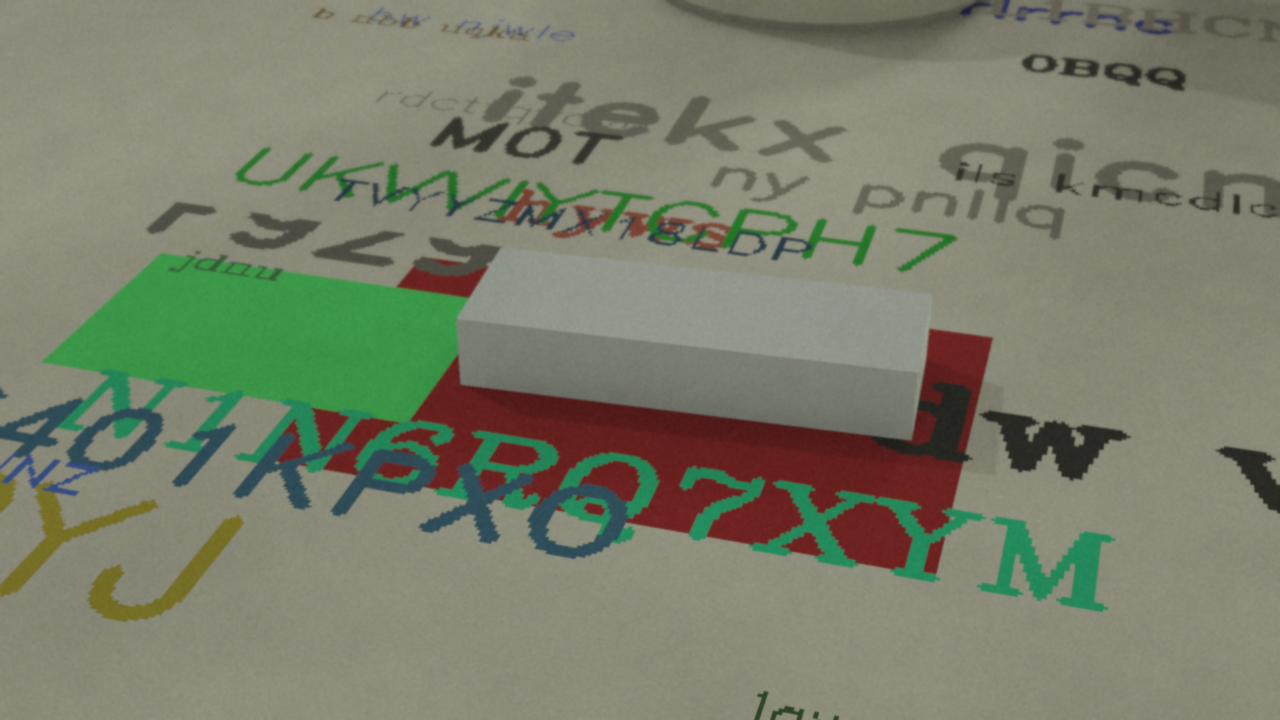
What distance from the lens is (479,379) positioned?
342mm

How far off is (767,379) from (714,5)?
0.673 feet

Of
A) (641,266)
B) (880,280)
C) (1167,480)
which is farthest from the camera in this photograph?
(880,280)

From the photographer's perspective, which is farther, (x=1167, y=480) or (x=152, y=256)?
(x=152, y=256)

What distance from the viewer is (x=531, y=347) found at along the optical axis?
335 millimetres

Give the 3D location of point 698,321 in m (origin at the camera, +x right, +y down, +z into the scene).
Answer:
(0.011, -0.007, 0.334)

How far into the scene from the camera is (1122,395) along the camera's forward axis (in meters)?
0.339

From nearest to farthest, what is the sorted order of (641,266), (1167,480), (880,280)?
(1167,480) < (641,266) < (880,280)

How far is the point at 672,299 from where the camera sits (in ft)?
1.120

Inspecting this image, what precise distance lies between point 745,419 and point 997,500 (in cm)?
5.0

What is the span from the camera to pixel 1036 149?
0.433 meters

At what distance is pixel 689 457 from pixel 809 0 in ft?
0.688

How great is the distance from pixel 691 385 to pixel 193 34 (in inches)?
9.34

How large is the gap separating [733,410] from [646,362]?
0.061 ft

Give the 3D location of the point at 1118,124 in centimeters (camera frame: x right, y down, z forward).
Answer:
(12.1, -5.9, 44.6)

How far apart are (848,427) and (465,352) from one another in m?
0.074

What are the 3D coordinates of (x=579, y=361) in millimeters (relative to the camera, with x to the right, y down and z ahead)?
(-11, 0, 334)

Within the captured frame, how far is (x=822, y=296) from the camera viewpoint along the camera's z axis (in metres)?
0.342

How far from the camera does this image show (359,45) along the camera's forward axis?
49.2 cm

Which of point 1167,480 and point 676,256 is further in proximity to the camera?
point 676,256

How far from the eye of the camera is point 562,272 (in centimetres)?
35.1

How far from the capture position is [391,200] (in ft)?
1.348
